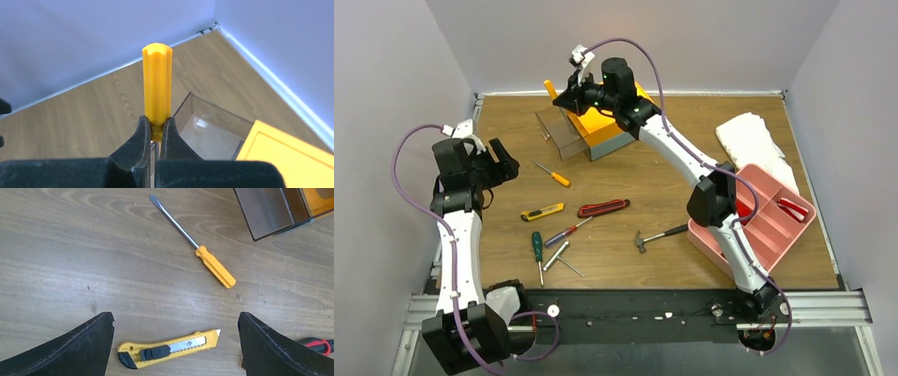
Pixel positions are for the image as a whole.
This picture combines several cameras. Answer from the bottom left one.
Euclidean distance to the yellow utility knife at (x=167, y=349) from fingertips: 19.4 cm.
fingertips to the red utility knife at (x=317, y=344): 33.4 cm.
